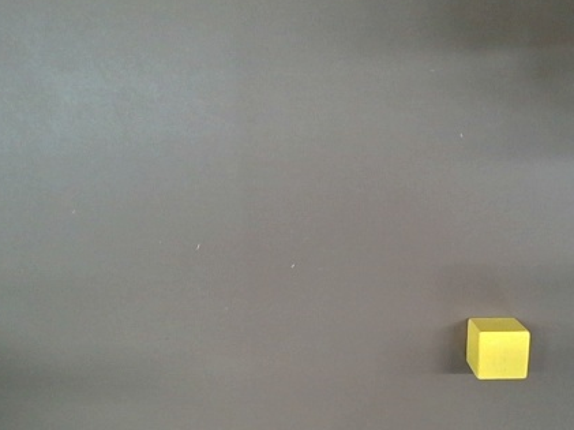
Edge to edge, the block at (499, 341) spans 6.0 cm.
